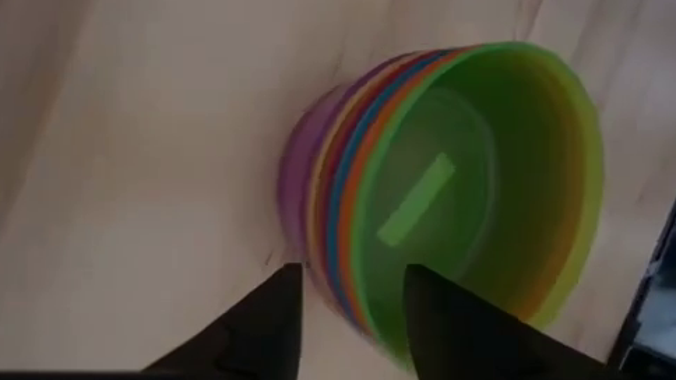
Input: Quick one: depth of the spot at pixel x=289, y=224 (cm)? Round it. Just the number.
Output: 19
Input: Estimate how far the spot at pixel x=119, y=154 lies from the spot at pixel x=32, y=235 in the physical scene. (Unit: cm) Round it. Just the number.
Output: 4
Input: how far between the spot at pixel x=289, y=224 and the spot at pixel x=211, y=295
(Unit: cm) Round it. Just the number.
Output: 5
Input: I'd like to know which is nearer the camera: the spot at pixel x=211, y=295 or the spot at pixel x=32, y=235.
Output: spot at pixel x=32, y=235
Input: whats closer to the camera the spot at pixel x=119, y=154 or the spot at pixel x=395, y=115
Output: spot at pixel x=395, y=115
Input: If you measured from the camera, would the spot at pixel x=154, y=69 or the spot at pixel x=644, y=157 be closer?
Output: spot at pixel x=154, y=69
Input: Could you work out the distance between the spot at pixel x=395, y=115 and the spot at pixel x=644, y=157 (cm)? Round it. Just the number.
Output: 33
